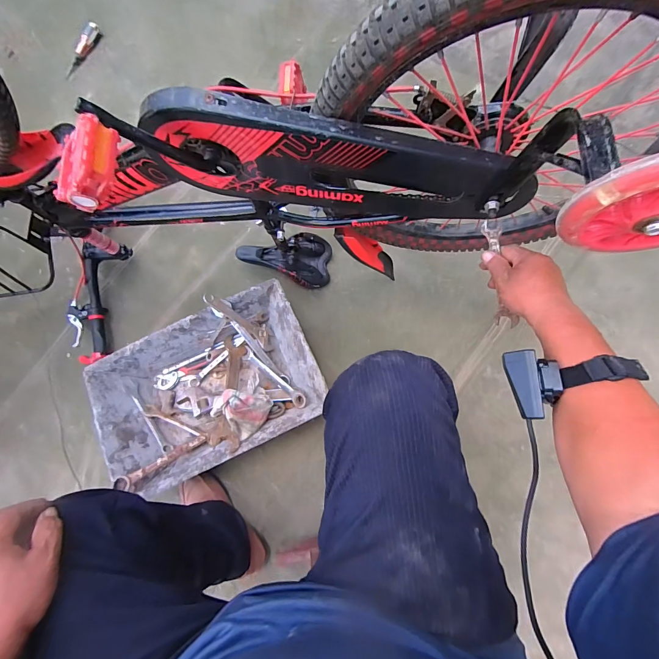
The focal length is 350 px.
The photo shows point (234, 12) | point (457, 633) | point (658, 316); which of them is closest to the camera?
point (457, 633)

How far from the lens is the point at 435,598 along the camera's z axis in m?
0.313

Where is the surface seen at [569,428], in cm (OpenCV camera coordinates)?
(21.7, 9.0, 31.4)

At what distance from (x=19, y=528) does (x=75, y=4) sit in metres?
1.455

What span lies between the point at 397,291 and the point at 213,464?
55.9 cm

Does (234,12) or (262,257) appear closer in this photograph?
(262,257)

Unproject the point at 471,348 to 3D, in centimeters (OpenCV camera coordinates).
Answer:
(32.7, 4.3, 79.9)

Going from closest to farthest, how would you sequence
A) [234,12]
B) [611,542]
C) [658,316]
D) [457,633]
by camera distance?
[611,542] → [457,633] → [658,316] → [234,12]

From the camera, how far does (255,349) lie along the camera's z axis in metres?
0.799

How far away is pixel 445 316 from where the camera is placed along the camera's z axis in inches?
32.26

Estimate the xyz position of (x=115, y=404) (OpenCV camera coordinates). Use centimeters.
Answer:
(-48.4, 16.9, 78.3)

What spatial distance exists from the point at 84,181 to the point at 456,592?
0.491 metres

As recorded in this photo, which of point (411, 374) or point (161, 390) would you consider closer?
point (411, 374)

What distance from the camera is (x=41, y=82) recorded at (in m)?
0.995

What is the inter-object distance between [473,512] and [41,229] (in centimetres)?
93.2

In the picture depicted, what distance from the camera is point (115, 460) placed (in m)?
0.736

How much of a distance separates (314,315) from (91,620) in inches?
25.05

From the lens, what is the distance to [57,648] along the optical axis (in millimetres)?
351

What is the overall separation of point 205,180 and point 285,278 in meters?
0.409

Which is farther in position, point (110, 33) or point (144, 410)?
point (110, 33)

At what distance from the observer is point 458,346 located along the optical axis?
2.652 ft

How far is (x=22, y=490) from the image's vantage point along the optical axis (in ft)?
2.703

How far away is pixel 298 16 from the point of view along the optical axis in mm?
1007
